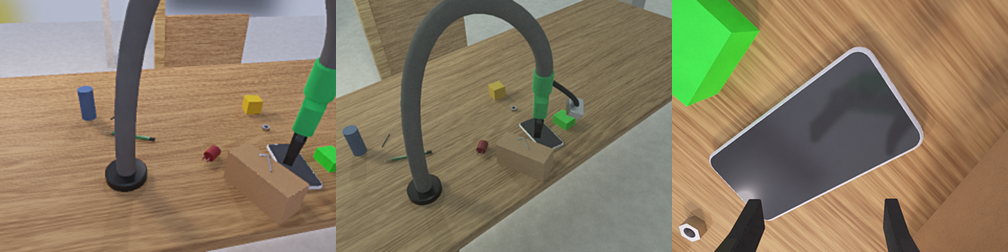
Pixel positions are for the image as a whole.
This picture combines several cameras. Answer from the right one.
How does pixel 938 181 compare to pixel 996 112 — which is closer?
pixel 996 112

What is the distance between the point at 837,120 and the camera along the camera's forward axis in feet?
0.49

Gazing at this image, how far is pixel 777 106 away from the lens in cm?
15.4

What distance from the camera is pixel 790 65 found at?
0.15 m

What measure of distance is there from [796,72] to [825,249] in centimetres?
15.2

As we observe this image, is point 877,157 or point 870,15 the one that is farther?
point 877,157

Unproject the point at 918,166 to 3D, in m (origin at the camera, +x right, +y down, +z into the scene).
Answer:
(0.052, 0.027, 0.160)

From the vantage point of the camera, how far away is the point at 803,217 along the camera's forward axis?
0.20 m

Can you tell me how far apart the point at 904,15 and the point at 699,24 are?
10.5cm

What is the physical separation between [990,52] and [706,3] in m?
0.15

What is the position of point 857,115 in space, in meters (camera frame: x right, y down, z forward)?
(0.011, -0.006, 0.145)

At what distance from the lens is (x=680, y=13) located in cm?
12.0

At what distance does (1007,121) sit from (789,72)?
132mm

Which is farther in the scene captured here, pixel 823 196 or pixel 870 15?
pixel 823 196

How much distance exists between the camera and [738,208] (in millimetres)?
209

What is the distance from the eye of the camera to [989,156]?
14.3 cm

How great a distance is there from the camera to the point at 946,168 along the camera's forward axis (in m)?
0.16
